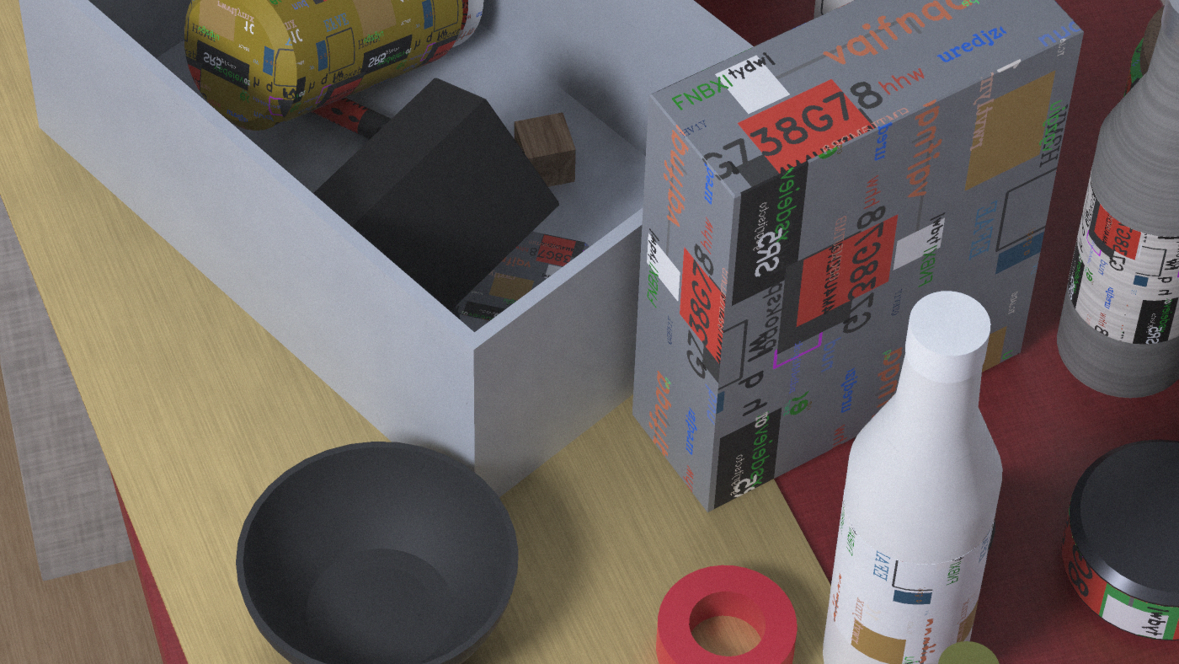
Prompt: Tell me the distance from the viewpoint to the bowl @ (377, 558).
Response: 4.9 feet

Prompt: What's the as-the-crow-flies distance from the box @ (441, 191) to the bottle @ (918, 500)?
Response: 0.9 feet

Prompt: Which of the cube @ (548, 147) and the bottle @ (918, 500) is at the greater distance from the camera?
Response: The cube

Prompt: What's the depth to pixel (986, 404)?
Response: 5.2 feet

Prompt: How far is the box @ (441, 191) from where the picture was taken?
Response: 5.0 feet

